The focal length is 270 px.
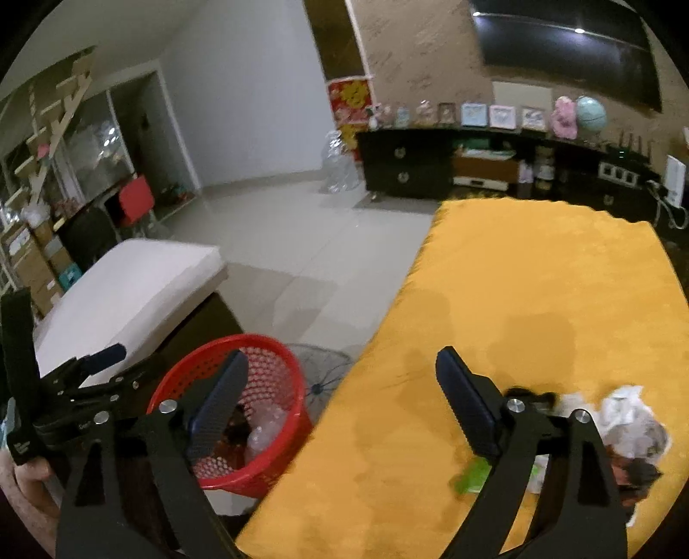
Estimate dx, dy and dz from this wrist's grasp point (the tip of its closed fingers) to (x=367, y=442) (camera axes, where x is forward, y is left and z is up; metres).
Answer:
(0.068, -0.020, -0.100)

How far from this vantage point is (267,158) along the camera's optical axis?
2.330m

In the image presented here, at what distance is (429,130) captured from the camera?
1098mm

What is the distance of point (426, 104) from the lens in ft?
3.574

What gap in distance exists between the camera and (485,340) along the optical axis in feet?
0.810

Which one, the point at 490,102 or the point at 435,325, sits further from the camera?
the point at 490,102

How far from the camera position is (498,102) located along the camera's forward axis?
1.080 meters

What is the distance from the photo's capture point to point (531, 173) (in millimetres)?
1077

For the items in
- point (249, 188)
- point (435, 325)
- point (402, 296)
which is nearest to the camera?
point (435, 325)

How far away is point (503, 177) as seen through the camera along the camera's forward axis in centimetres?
107.8

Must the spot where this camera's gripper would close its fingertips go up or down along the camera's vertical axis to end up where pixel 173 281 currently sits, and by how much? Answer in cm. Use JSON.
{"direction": "up", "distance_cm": 4.1}

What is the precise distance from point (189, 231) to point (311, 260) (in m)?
1.548

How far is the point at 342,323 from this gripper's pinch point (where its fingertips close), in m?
0.735

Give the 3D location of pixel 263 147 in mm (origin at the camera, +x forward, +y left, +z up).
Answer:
(2260, 767, 1314)

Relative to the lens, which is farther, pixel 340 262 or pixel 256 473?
pixel 340 262

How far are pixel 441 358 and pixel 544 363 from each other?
19.5cm

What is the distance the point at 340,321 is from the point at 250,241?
94.5cm

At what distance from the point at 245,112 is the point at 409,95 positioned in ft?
5.229

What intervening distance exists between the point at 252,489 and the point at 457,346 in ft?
0.815

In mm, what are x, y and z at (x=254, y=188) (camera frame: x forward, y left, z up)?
(2528, 913, 980)

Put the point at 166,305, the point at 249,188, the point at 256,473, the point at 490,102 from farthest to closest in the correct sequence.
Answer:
the point at 249,188 > the point at 490,102 > the point at 166,305 > the point at 256,473

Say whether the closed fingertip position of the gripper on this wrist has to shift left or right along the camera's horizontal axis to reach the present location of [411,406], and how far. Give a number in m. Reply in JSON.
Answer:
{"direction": "right", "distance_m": 0.061}

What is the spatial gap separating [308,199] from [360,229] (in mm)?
719

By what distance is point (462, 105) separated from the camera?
99.3 cm

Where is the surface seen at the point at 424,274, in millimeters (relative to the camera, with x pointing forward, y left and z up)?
(351, -112, 12)

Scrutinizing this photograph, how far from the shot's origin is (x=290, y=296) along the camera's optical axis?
1024 mm

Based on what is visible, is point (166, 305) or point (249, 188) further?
point (249, 188)
